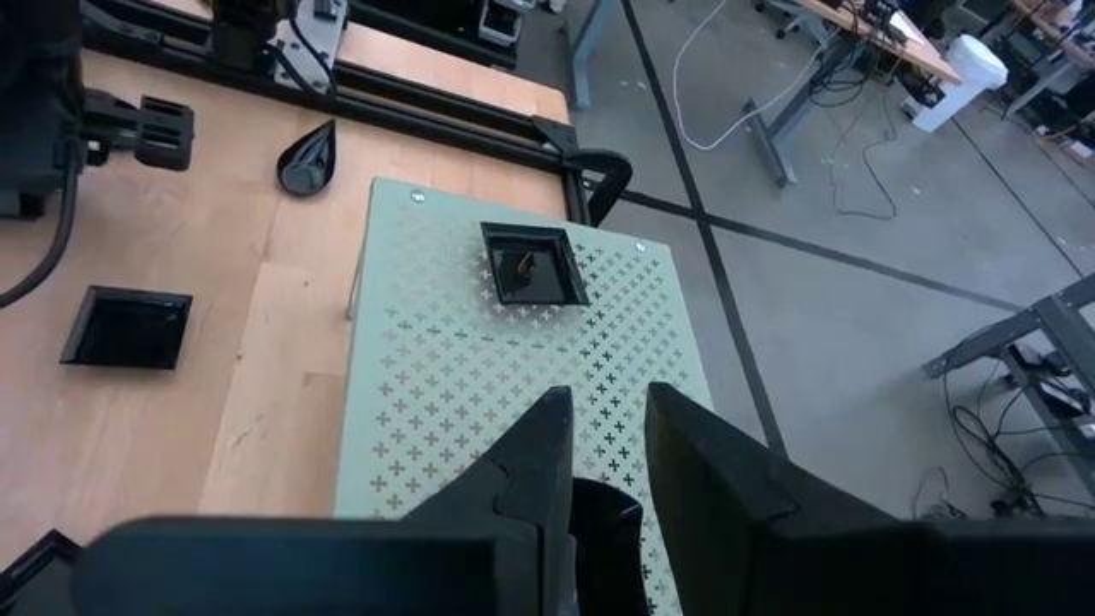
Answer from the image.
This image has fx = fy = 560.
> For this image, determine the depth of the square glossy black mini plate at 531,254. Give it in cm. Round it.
Approximately 36 cm
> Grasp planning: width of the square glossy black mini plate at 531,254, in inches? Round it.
Approximately 2 in
